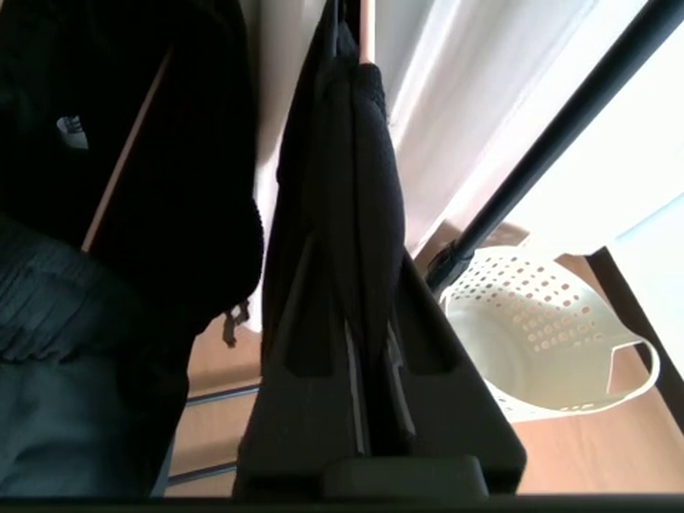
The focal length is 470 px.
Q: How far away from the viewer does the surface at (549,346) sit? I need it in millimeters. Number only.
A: 1258
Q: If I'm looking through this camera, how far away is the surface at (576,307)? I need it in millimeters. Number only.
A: 1167
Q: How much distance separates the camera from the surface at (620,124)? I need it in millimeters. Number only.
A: 871
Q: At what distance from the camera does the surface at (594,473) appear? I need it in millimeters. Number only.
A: 1222
